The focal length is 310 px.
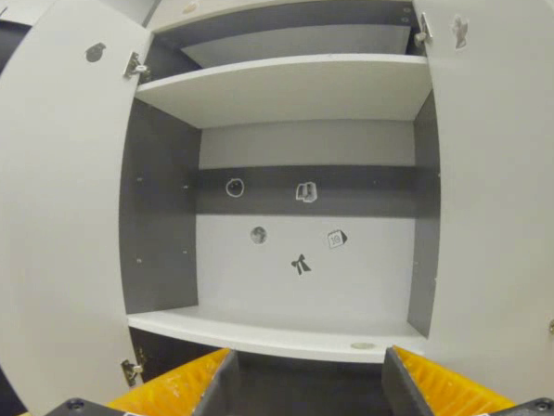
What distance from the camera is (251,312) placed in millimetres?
592

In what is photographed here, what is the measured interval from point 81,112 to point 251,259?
0.452 meters

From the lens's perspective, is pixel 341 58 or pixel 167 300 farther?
pixel 167 300

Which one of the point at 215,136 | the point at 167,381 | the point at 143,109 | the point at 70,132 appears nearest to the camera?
the point at 167,381

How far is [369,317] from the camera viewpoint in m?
0.534

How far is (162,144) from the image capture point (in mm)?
531

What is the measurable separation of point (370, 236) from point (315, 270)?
133 mm

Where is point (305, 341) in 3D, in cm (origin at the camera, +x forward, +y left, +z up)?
(38.4, -3.8, -21.4)

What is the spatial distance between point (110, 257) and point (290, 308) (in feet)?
1.207

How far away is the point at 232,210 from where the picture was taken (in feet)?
2.073

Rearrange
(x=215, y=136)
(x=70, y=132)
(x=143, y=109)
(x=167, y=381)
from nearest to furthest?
1. (x=167, y=381)
2. (x=70, y=132)
3. (x=143, y=109)
4. (x=215, y=136)

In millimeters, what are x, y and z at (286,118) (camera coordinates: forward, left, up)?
(559, -15, 198)

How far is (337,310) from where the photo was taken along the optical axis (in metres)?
0.555

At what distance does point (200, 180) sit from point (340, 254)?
35.4 centimetres

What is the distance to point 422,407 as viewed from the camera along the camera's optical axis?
0.075 meters

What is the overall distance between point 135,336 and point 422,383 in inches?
19.01

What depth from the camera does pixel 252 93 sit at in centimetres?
45.1

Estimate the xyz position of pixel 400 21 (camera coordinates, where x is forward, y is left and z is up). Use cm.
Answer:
(36.5, -18.3, 35.1)

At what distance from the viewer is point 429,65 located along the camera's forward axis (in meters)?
0.304

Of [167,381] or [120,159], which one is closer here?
[167,381]

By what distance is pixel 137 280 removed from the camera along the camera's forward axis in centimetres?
45.8

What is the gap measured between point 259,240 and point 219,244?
3.60 inches
